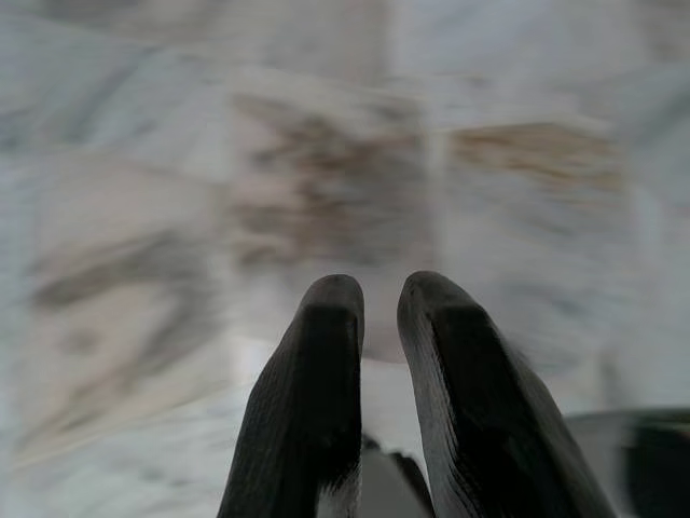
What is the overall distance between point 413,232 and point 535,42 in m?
0.45

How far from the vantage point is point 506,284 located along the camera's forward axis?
0.79m

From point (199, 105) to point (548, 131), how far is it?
66.4 cm

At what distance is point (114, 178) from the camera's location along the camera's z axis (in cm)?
82.5

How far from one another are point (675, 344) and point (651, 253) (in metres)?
0.17

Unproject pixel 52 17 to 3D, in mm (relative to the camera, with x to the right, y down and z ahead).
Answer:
(-585, -476, 851)

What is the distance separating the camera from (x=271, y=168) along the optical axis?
81.4 cm

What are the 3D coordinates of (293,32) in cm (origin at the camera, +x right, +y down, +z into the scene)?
(-11.1, -44.1, 84.2)

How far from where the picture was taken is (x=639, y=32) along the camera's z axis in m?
0.87

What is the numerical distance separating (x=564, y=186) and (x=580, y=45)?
0.29 meters

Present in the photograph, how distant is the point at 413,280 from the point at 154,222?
0.81 metres

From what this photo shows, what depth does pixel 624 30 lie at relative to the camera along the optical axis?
864 mm

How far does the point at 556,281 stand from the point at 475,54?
457 millimetres

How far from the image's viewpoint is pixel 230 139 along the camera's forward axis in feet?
2.70

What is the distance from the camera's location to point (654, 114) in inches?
33.29

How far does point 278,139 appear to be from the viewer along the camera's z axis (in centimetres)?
82.0

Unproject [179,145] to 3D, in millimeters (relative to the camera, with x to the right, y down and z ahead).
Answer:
(-325, -219, 826)

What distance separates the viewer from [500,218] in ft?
2.64
